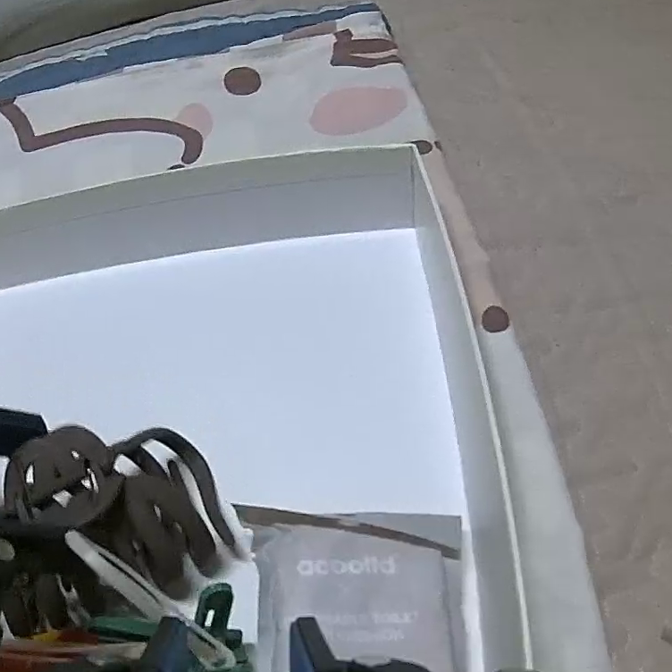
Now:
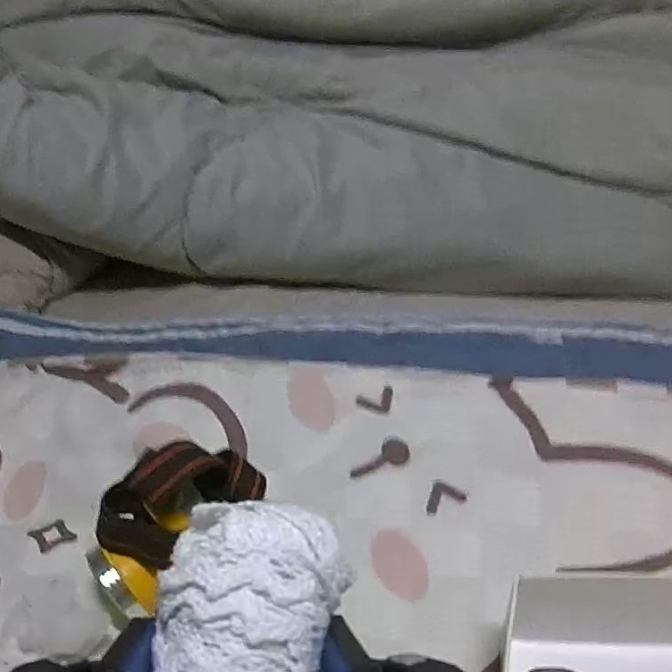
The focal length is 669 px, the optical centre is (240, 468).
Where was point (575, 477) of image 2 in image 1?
[54, 156]
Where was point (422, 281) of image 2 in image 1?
[8, 45]
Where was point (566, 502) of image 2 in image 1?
[40, 178]
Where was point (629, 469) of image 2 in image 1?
[112, 135]
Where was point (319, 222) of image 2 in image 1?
out of view
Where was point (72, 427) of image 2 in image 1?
out of view
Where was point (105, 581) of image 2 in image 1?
out of view
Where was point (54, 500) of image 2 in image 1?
out of view
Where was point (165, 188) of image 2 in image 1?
out of view
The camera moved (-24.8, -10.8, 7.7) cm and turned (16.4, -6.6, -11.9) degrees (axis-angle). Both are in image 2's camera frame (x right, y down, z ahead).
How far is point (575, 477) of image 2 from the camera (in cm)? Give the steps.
In image 1: (54, 156)
Lens distortion: too large to triangulate
Estimated depth: about 37.6 cm
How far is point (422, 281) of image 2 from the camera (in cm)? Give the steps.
In image 1: (8, 45)
Lens distortion: too large to triangulate
Estimated depth: about 56.8 cm
